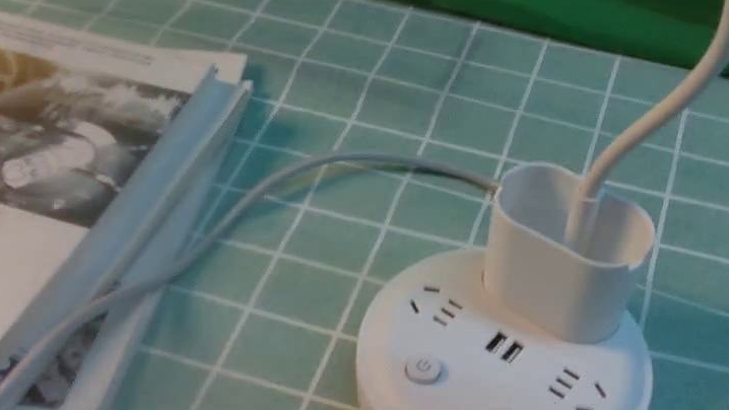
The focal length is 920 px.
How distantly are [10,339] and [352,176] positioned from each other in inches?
8.03

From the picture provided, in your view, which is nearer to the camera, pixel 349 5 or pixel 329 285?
pixel 329 285

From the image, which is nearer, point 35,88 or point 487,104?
point 35,88

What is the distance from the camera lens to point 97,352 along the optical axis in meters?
0.436

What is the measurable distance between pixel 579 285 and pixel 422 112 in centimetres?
21.1

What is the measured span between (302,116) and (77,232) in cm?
16.9

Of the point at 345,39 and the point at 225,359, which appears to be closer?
the point at 225,359

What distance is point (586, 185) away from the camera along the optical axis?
384 mm

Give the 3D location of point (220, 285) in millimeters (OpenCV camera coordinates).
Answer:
(-74, 41, 473)

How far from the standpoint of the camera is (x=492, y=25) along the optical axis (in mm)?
620

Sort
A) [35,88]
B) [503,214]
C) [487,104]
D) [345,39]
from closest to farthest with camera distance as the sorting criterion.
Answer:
[503,214] → [35,88] → [487,104] → [345,39]

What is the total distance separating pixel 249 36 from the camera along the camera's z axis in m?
0.613

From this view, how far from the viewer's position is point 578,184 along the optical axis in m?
0.400

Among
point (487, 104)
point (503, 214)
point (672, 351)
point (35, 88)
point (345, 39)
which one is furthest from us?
point (345, 39)

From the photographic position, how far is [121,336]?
0.443 m

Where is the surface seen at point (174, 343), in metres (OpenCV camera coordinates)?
(-0.093, 0.068, 0.449)

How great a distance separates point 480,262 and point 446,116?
5.62 inches

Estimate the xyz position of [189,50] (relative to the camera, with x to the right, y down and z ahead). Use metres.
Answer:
(-0.110, -0.097, 0.595)

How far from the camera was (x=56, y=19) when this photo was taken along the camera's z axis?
0.601 m

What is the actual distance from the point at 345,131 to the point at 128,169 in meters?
0.138

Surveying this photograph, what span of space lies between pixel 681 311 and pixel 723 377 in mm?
41

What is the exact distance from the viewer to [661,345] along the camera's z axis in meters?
0.445

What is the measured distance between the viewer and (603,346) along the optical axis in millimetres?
408
